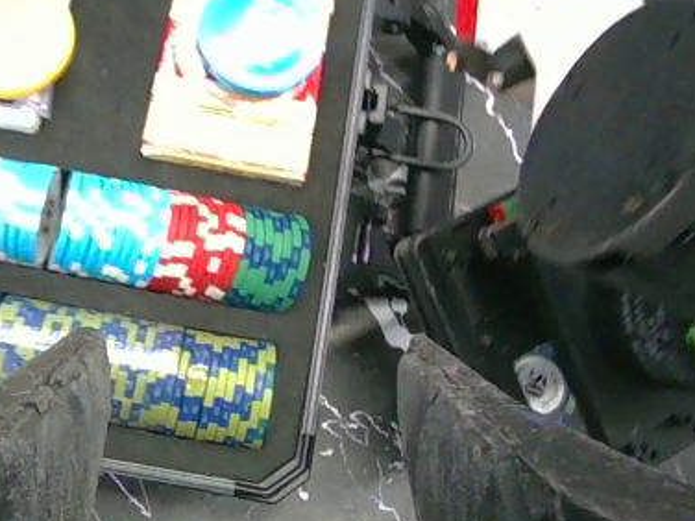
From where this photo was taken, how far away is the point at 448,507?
About 113 millimeters from the camera.

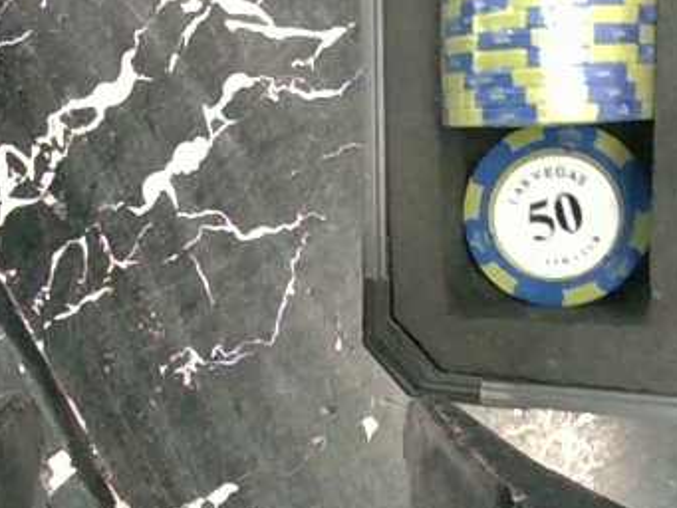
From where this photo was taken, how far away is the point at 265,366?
About 261 millimeters from the camera.

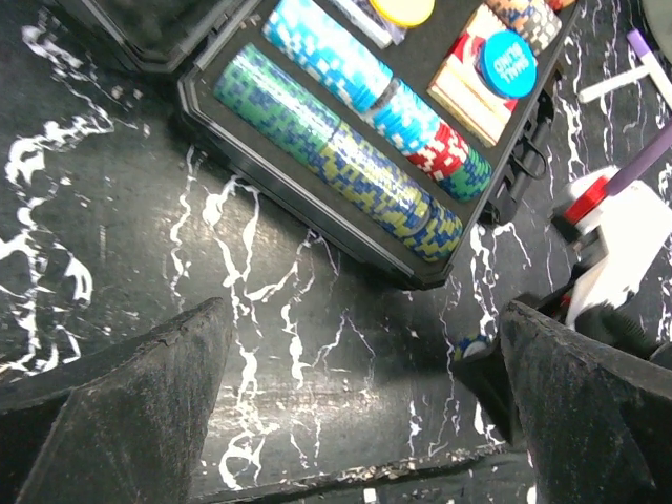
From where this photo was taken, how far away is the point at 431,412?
About 358 millimeters from the camera.

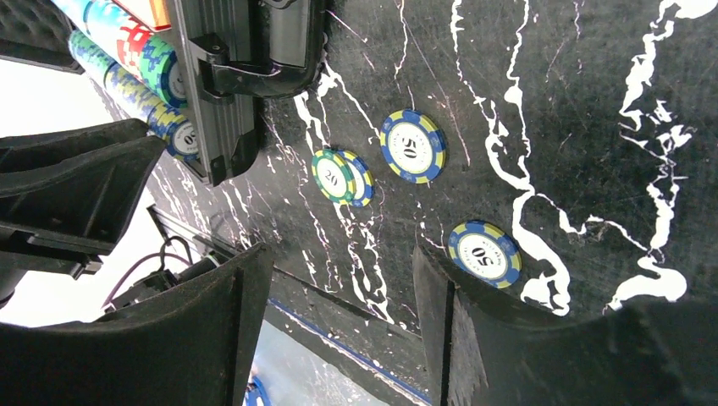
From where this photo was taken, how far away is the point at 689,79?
About 107 millimeters from the camera.

